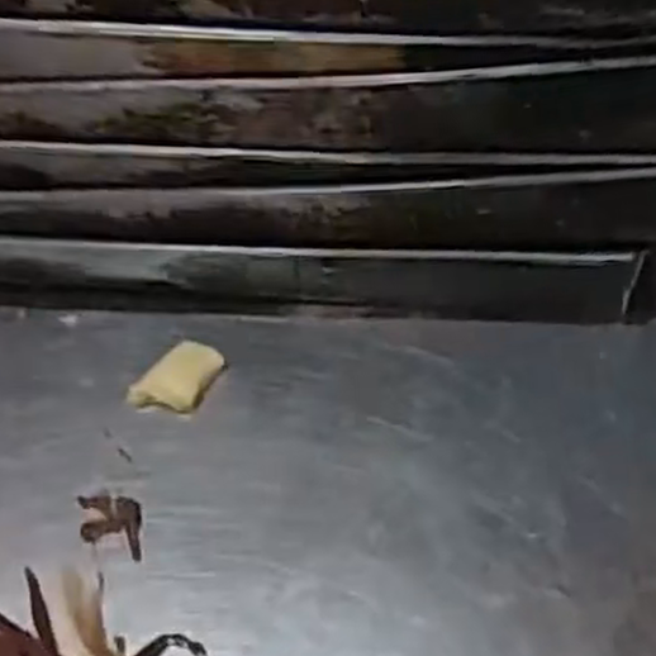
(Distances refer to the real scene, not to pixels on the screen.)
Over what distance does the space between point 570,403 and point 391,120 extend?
0.21m

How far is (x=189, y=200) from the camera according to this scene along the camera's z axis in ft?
1.85

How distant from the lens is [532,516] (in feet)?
1.79

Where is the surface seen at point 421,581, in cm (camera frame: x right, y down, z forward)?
(5.1, 13.8, 52.4)

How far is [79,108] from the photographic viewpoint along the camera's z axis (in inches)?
20.65

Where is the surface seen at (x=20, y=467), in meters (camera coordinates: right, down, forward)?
(-0.177, 0.082, 0.589)

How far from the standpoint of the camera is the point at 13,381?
2.070 ft

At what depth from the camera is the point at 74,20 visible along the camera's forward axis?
1.585 ft

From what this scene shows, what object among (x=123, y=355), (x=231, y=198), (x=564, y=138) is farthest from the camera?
(x=123, y=355)

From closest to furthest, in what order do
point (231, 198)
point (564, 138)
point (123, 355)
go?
point (564, 138), point (231, 198), point (123, 355)

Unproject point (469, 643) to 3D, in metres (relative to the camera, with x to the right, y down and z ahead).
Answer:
(0.074, 0.165, 0.499)

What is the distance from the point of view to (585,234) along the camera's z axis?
0.56m

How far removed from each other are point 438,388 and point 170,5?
270 mm

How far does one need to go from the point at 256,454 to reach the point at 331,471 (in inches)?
1.83

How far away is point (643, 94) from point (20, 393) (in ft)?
1.33

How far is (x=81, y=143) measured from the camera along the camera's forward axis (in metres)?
0.54

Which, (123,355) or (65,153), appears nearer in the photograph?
(65,153)

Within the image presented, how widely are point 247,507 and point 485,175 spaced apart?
0.760 ft

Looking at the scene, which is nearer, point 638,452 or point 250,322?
point 638,452

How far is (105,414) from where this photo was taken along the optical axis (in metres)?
0.60

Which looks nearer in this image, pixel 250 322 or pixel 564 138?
pixel 564 138

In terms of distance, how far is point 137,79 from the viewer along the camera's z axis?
505 millimetres

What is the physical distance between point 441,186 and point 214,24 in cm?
14.8
